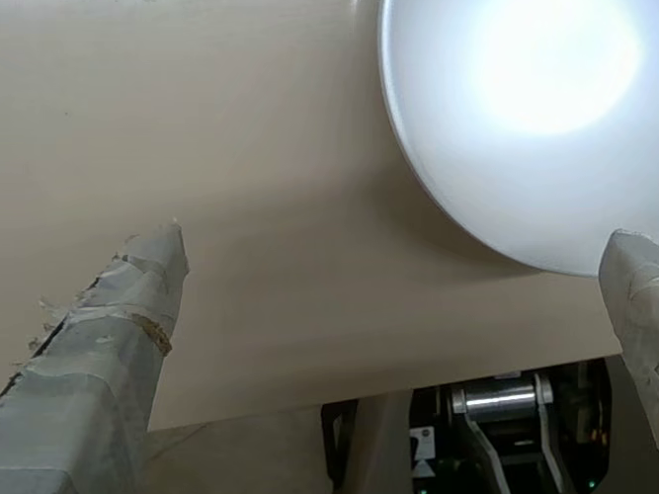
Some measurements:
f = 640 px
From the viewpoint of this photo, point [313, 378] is 236 millimetres away.
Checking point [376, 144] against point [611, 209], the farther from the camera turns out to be point [376, 144].
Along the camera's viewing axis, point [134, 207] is 217 millimetres out.
